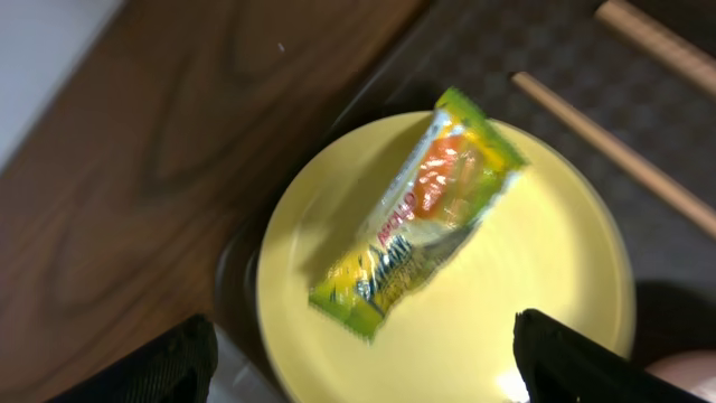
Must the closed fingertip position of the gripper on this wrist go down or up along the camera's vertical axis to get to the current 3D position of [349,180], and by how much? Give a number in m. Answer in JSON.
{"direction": "up", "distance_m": 0.046}

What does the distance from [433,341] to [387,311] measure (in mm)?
33

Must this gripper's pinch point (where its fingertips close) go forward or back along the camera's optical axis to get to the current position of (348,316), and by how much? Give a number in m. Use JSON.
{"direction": "forward", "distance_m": 0.099}

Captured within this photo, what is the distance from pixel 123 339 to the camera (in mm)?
238

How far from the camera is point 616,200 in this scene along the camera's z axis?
0.627 ft

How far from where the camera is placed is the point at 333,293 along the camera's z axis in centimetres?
19.3

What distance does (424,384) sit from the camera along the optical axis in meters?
0.200

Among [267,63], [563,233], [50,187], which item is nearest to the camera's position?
[563,233]

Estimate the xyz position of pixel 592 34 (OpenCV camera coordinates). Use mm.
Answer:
(127, -92, 197)

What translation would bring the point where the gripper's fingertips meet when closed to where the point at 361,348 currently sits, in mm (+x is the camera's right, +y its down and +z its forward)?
(2, 49, 111)

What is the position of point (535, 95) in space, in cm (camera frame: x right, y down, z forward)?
(9.6, -5.9, 20.0)

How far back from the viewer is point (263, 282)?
200 mm

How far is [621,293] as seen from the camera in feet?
0.563

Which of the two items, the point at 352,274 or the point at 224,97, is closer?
the point at 352,274

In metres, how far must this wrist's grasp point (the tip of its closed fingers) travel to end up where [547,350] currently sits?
0.045

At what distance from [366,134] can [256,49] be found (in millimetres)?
100

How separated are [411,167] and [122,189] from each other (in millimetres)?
195

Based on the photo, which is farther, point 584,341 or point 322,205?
point 322,205

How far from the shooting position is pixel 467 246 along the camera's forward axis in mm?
200

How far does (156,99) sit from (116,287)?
128 mm

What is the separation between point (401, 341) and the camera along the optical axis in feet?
0.668

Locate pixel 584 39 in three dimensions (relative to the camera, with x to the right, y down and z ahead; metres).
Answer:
(0.123, -0.089, 0.197)

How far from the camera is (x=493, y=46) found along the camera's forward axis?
0.205 meters

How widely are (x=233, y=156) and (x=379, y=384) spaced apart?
6.40 inches

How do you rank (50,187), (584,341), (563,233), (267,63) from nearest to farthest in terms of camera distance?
(584,341) → (563,233) → (267,63) → (50,187)

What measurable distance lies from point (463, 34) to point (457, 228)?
11.2 cm
